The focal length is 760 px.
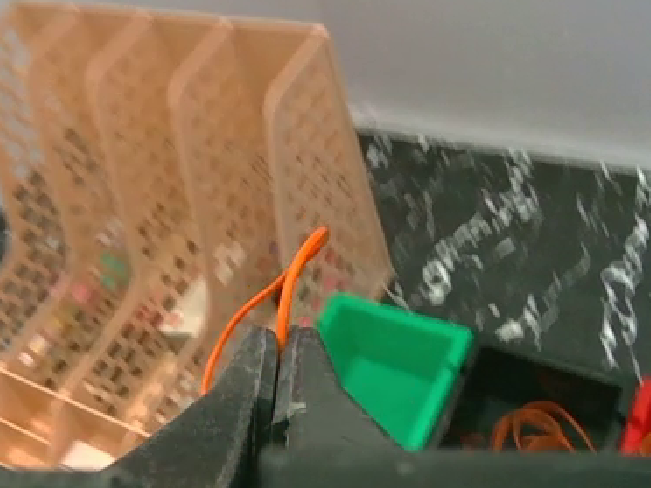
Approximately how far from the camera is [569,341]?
633 millimetres

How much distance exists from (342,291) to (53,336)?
0.903 feet

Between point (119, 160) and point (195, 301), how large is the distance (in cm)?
15.9

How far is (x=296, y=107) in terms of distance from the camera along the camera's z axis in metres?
0.52

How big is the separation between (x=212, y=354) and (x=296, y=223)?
0.16m

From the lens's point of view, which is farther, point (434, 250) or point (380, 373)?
point (434, 250)

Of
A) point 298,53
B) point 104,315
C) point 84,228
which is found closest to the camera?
point 298,53

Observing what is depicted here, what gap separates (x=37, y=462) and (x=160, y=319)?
161 millimetres

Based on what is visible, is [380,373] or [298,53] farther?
[380,373]

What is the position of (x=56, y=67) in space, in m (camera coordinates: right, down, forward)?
(-0.226, -0.149, 0.637)

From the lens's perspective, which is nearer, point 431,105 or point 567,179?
point 567,179

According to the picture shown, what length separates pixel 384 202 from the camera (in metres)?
0.79

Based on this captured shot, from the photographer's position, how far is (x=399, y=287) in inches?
27.97

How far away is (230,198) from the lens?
2.013 ft

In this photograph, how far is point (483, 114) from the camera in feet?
2.64

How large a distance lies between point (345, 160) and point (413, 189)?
20.8cm

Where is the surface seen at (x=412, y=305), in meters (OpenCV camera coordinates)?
(0.079, 0.056, 0.696)

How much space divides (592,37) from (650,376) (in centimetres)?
30.4

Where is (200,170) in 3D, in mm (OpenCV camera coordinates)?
(-94, -55, 571)

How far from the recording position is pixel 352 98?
34.56 inches

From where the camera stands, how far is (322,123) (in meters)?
0.56

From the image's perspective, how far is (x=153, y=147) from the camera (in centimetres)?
64.2

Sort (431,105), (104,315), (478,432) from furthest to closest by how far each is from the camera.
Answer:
(431,105) > (104,315) > (478,432)
